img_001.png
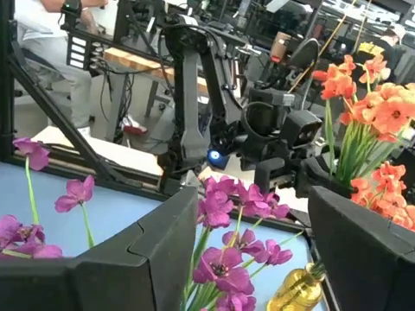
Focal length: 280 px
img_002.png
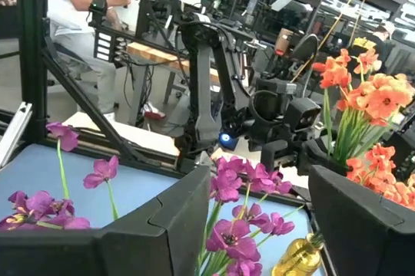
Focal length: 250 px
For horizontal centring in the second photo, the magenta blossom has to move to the right.
